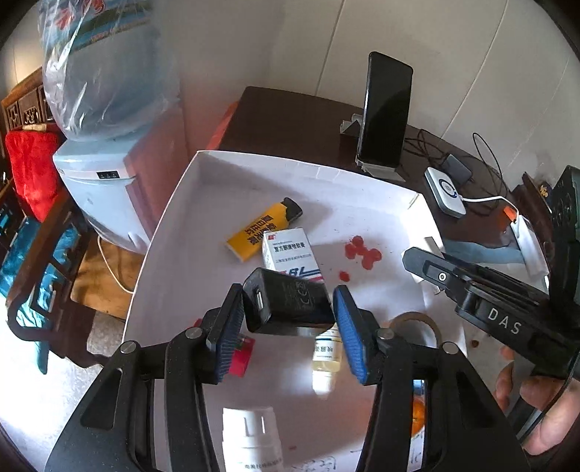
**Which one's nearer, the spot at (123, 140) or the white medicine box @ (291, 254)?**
The white medicine box @ (291, 254).

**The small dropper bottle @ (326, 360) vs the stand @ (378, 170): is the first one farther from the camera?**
Nope.

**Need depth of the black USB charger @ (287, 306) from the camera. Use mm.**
Roughly 101 millimetres.

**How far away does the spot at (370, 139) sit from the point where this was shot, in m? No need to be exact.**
Roughly 0.27 metres.

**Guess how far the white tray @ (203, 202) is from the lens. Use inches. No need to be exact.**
Roughly 8 inches.

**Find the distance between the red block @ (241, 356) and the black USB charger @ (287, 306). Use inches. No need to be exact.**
Roughly 2 inches.

